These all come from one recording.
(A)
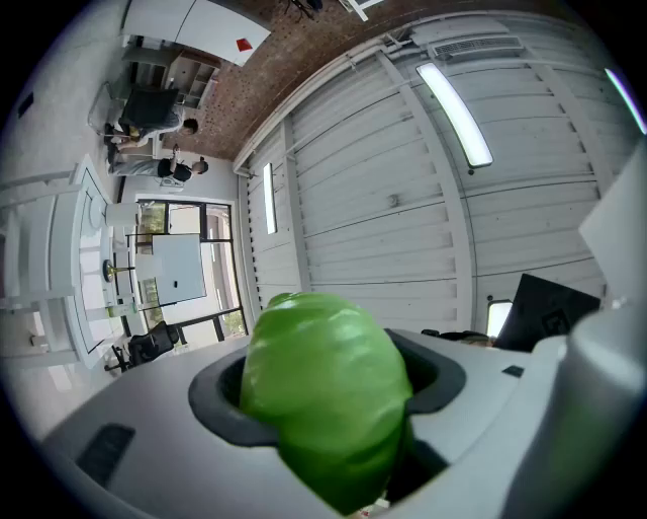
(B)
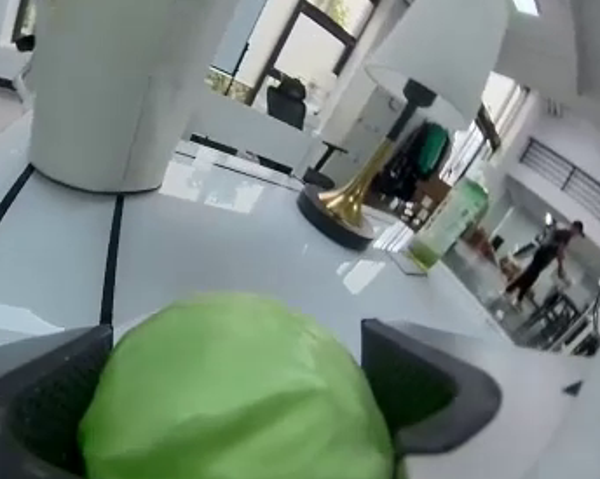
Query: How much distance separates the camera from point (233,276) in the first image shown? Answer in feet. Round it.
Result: 11
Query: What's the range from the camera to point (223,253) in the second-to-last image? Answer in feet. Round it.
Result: 11
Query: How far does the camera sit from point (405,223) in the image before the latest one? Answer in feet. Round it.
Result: 5
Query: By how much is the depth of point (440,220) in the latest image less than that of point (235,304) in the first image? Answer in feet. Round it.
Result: 10
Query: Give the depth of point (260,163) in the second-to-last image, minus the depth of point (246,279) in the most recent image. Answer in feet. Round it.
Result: 9
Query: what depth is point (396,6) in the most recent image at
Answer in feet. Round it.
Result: 8
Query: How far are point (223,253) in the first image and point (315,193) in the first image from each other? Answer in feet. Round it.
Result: 9
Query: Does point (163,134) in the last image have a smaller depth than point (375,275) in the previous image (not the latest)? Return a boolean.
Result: True
